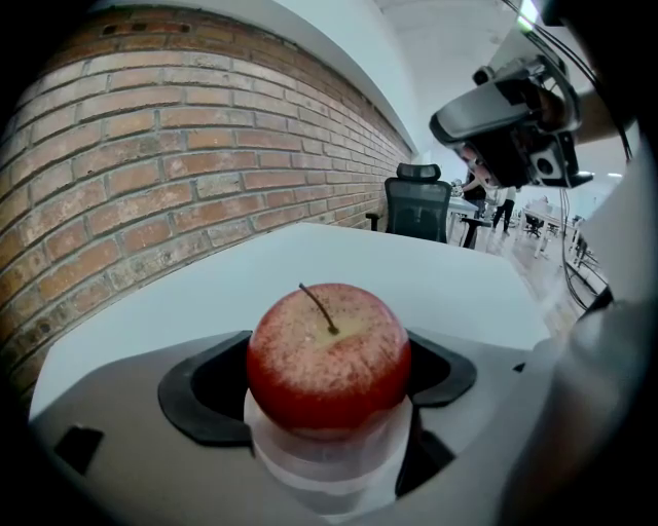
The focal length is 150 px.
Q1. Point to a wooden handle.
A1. no wooden handle in this image

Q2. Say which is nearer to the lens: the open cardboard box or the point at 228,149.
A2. not in frame

